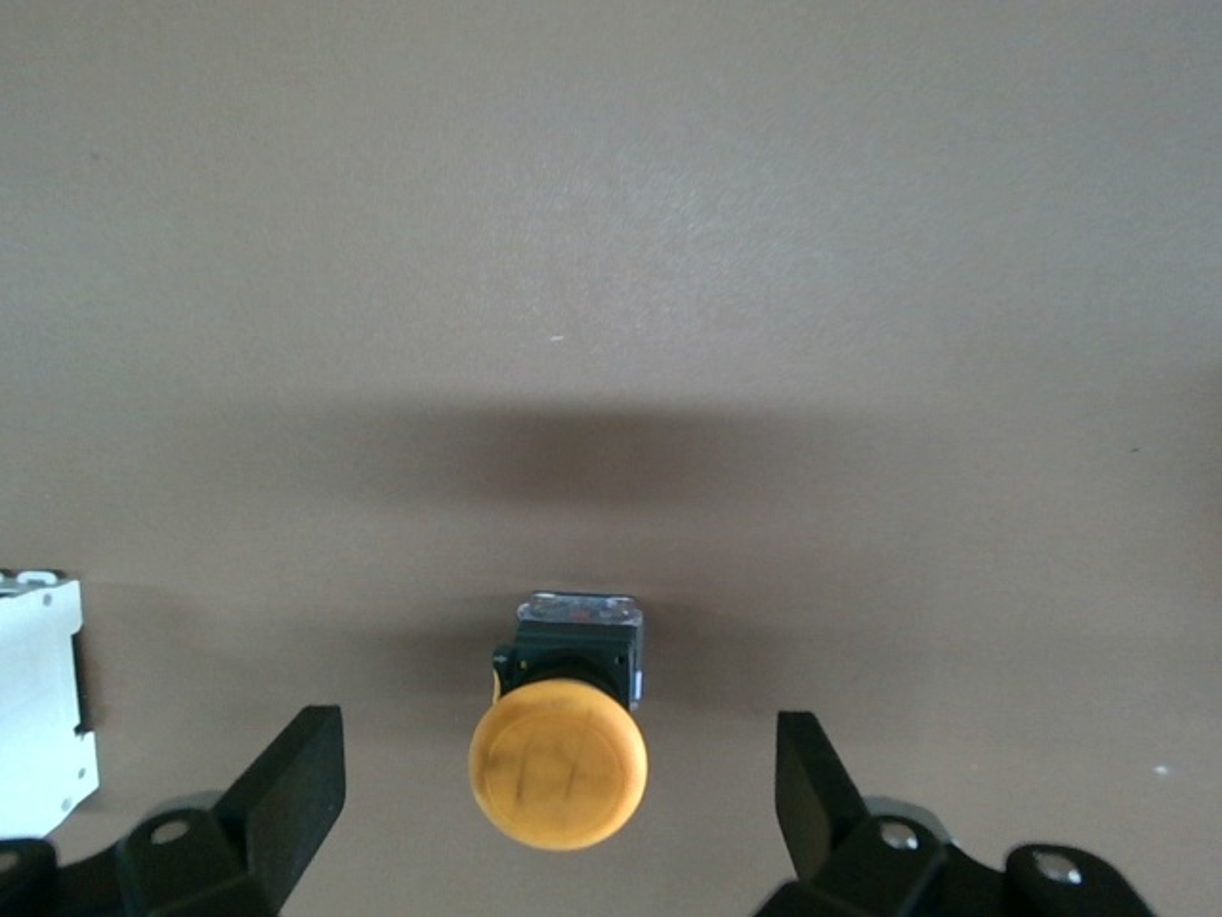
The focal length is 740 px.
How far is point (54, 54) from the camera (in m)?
0.21
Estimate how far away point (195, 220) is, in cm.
21.7
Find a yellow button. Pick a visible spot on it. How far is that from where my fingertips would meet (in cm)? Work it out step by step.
Where the fingertips would meet: at (567, 730), depth ≈ 16.4 cm
Yellow button: at (558, 749), depth ≈ 15.5 cm
Ahead = object depth - fingertip depth = 15.5 - 16.4 = -0.9 cm
Right of the fingertips ≈ -0.1 cm
Down from the fingertips ≈ 0.1 cm
Straight-line distance = sqrt(ahead^2 + right^2 + down^2) = sqrt((-0.9)^2 + (-0.1)^2 + 0.1^2) = 0.9 cm
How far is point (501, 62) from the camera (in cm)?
21.0
